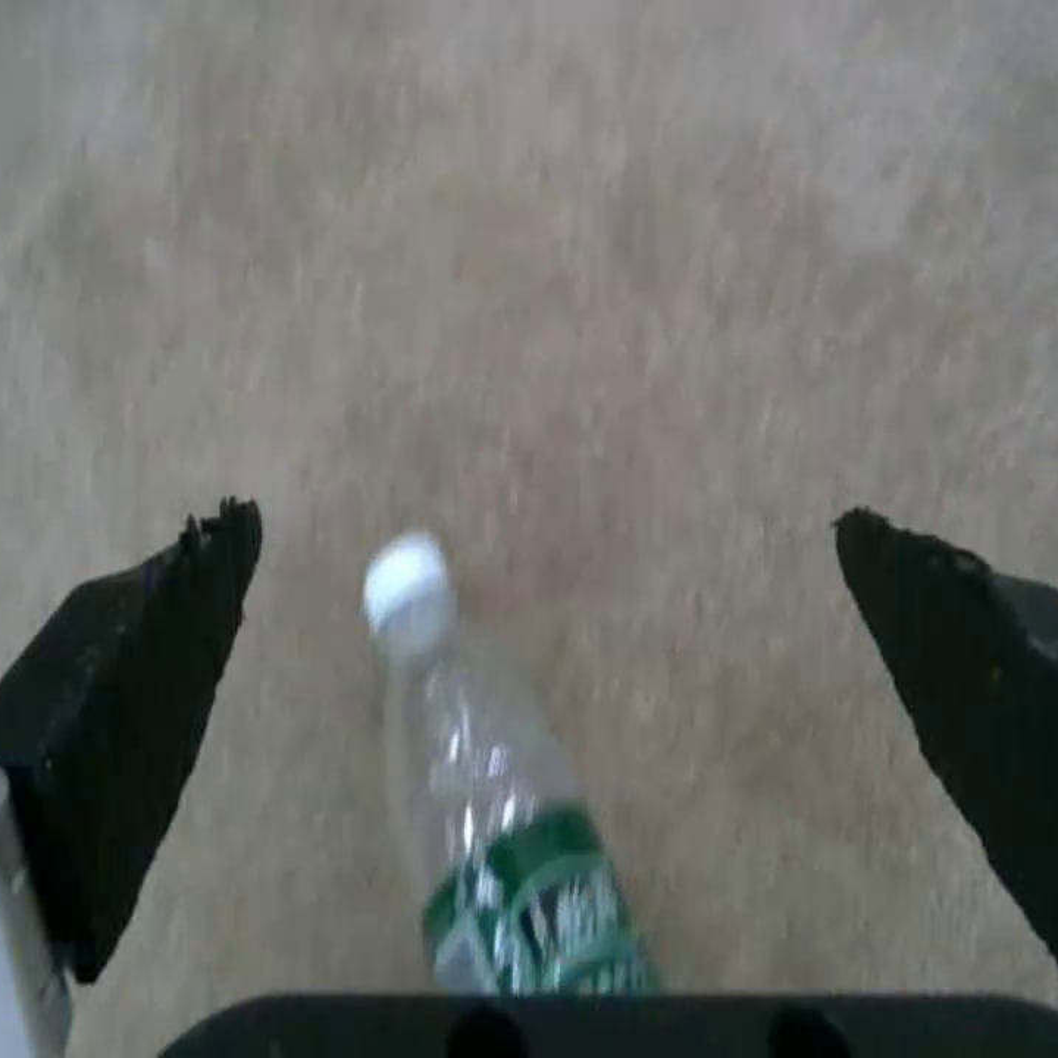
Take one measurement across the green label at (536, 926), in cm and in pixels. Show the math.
Real size ≈ 5.2 cm
Edge pixels: (434, 969), (619, 893)
Size in the image = √((619 - 434)² + (969 - 893)²) = 200 px
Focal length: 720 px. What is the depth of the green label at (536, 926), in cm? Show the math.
Distance = focal length · real size / size in the image = 720 · 5.2 / 200 = 18.7 cm
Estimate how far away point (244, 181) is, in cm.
37.4
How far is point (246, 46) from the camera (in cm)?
41.4
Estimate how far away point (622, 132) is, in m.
0.37
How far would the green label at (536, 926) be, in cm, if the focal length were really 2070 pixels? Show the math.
Distance = focal length · real size / size in the image = 2070 · 5.2 / 200 = 53.8 cm
